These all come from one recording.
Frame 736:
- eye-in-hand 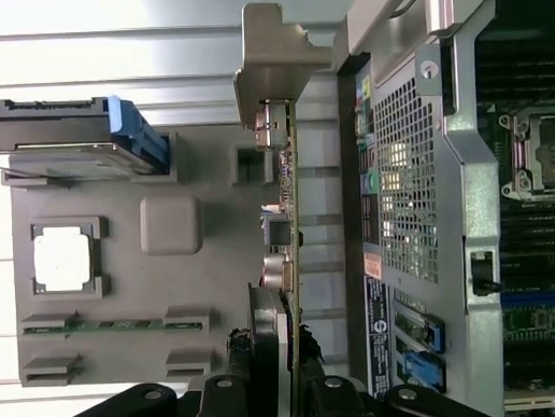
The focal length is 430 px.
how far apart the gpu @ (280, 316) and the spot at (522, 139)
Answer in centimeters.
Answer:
30.5 cm
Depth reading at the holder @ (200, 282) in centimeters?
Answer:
34.4 cm
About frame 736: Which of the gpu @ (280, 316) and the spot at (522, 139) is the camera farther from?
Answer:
the spot at (522, 139)
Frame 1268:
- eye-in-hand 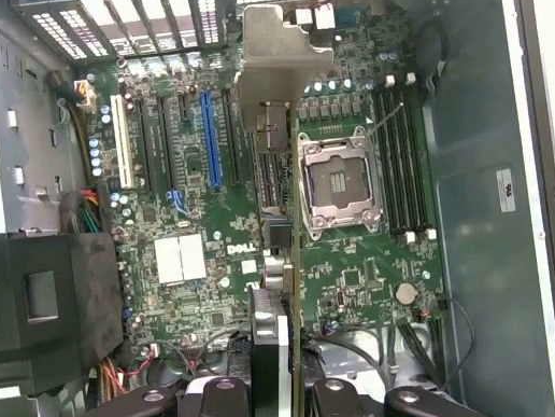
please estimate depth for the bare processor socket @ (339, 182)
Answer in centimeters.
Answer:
41.0 cm
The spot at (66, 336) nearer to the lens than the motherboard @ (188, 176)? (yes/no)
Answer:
yes
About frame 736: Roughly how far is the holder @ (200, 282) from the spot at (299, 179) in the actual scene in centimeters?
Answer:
11.9 cm
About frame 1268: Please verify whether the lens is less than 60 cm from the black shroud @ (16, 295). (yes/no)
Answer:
yes
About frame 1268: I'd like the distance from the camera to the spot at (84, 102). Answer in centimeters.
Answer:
37.2 cm
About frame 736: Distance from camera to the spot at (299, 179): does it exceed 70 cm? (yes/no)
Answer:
no
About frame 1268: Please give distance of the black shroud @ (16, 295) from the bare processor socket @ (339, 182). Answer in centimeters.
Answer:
28.4 cm
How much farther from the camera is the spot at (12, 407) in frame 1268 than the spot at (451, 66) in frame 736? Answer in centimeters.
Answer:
3.9 cm
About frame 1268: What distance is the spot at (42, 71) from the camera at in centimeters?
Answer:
33.0 cm
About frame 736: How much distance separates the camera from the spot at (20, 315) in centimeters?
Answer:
32.8 cm
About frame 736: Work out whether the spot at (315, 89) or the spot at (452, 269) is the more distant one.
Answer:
the spot at (315, 89)
